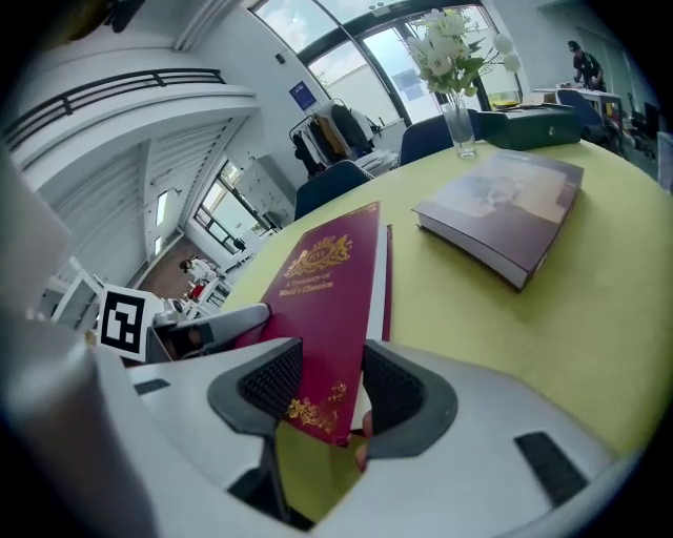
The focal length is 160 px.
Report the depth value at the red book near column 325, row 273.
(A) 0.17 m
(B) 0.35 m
(A)
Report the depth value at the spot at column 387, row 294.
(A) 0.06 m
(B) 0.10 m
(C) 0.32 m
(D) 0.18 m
(D)
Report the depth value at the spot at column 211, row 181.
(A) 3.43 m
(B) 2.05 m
(A)
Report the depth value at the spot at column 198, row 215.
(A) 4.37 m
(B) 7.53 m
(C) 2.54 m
(A)
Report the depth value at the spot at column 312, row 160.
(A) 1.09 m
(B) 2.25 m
(B)
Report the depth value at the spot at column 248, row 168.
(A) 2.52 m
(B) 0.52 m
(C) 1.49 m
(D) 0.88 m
(A)
